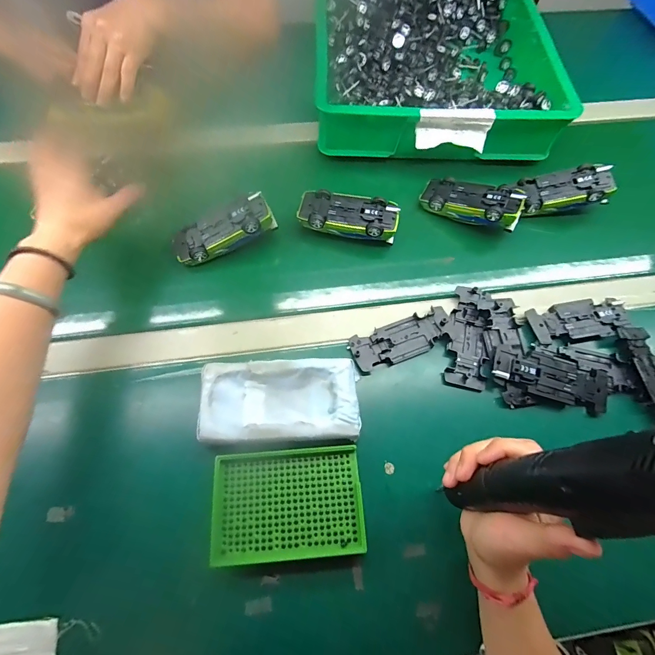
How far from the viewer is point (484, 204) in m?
0.45

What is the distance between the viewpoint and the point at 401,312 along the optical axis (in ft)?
1.36

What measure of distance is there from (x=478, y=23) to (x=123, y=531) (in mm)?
961

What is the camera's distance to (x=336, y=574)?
1.020 ft

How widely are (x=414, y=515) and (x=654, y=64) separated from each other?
947 mm

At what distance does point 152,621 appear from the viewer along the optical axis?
300 mm

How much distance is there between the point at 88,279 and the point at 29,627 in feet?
1.21

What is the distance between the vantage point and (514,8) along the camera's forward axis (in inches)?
23.82

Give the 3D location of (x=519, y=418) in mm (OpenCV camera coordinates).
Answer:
(214, 102, 377)

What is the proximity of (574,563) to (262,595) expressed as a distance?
0.41 meters

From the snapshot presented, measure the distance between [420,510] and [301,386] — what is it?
171mm

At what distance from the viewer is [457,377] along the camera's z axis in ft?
1.26

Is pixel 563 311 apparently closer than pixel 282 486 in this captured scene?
No

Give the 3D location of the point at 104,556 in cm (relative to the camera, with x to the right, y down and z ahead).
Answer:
(-21.5, 22.0, 32.5)

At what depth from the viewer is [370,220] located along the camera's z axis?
0.44 metres

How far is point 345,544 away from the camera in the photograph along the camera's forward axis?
31.0 cm

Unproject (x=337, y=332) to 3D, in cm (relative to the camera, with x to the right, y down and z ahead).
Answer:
(1.2, 0.6, 40.5)

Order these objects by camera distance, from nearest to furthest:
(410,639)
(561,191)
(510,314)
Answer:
(410,639) < (510,314) < (561,191)

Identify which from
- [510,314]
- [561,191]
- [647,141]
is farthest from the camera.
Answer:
[647,141]

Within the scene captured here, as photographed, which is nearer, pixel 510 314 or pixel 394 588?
pixel 394 588

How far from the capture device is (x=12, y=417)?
28.1cm

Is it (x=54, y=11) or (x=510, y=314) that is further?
(x=54, y=11)

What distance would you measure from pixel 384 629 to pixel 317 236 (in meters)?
0.46
